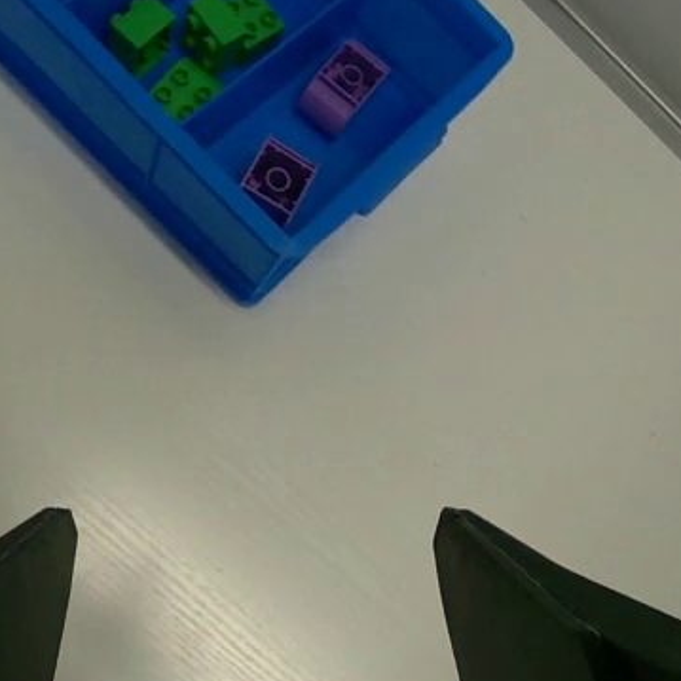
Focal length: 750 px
<question>Counting the purple lego located at [353, 74] and the green lego located at [143, 31], how many lie further left in the image than the green lego located at [143, 31]: one or none?
[1] one
[2] none</question>
<answer>[2] none</answer>
<question>Hauling the green lego located at [143, 31] over to the purple lego located at [353, 74], which side of the green lego located at [143, 31] is the leading side, right or left?
[1] right
[2] left</question>
<answer>[1] right</answer>
<question>To fix the centring error on the bright-blue compartmented plastic tray located at [29, 6], should the camera be rotated right or left?
[1] left
[2] right</question>
<answer>[1] left</answer>
